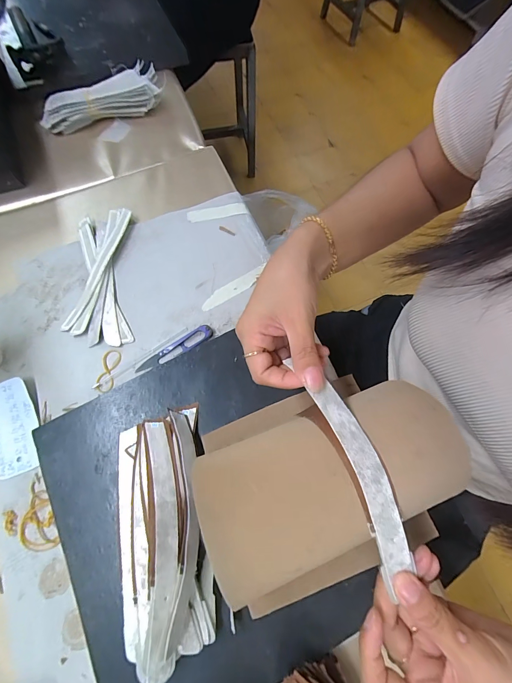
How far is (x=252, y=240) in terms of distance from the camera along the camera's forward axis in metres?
0.445

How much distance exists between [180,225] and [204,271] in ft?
0.276

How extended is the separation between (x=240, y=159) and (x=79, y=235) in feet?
3.935

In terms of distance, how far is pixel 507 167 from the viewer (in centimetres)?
18.1

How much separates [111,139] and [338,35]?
1959 millimetres

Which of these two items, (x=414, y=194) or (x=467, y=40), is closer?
(x=414, y=194)

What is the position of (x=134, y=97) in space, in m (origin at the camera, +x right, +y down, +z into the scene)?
(-0.195, -0.394, 0.516)

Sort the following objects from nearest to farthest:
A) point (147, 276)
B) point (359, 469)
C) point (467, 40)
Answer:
1. point (359, 469)
2. point (147, 276)
3. point (467, 40)

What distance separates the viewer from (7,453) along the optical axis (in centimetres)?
34.9

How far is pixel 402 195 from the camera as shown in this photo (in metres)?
0.316

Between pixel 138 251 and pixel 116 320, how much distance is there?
105 millimetres

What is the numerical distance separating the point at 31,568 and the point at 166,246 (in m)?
0.386

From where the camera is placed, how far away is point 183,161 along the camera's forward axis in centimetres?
49.7

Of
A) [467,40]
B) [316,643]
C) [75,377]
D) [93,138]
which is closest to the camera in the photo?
[316,643]

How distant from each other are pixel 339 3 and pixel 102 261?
6.924ft

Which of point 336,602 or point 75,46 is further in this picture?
point 75,46

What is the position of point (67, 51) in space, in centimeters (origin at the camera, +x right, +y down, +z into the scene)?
(-32.7, -50.2, 55.6)

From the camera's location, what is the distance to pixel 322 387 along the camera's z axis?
0.230m

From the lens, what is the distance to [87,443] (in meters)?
0.333

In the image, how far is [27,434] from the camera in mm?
356

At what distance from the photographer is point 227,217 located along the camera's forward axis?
0.457m

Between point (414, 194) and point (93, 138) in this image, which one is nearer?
point (414, 194)

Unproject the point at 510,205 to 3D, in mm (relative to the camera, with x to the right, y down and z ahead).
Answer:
(131, -70, 164)
